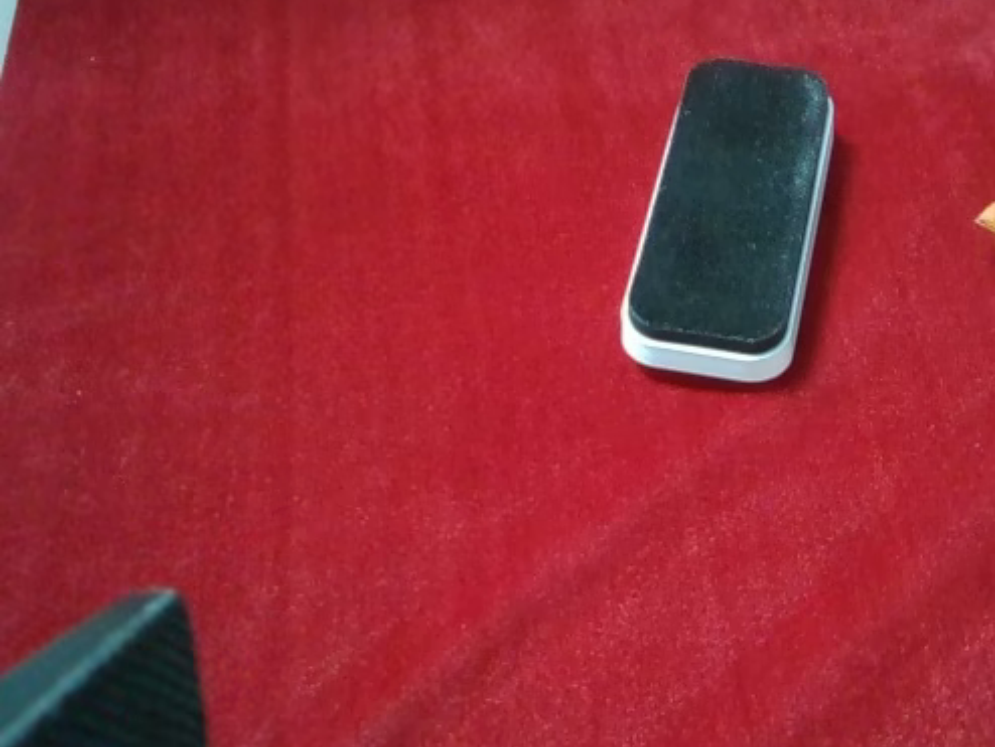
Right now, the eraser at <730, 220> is 31.0 cm from the gripper tips.
